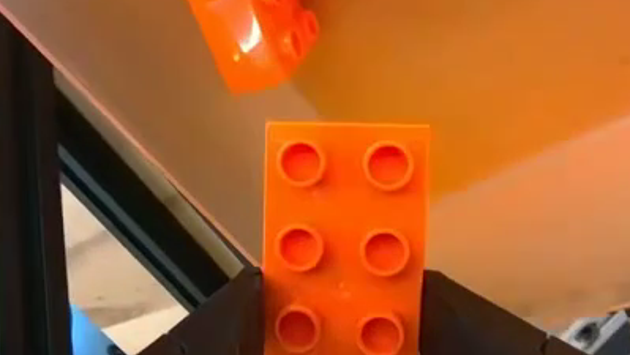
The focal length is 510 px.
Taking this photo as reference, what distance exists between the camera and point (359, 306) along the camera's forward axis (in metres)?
0.10

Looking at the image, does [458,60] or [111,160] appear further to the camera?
[111,160]

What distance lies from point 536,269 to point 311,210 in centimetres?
7.9

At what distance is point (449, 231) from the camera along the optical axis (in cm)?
17.4

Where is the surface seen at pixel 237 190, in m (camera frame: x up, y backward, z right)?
(-0.004, -0.166, -0.025)

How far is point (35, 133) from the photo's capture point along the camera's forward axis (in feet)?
0.48

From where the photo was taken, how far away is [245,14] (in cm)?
14.0

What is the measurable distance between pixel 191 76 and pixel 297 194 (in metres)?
0.07

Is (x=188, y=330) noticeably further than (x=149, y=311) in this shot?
No

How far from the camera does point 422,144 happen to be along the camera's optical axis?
10.0cm

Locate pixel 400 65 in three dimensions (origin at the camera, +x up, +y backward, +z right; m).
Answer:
(0.035, -0.164, 0.027)

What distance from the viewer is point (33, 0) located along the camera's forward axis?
130 mm

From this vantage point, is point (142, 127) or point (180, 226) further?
point (180, 226)

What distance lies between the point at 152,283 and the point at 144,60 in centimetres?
16.8

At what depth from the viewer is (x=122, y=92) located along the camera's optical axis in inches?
5.76

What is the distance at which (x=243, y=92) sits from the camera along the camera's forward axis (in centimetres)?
15.8

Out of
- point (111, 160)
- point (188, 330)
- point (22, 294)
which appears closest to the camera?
point (188, 330)

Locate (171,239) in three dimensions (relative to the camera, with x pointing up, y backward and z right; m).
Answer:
(-0.033, -0.266, -0.076)

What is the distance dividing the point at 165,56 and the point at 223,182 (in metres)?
0.04

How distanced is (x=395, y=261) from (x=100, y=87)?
0.10 m

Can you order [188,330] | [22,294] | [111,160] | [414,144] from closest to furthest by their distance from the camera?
[188,330] → [414,144] → [22,294] → [111,160]

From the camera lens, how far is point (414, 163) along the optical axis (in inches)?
3.92
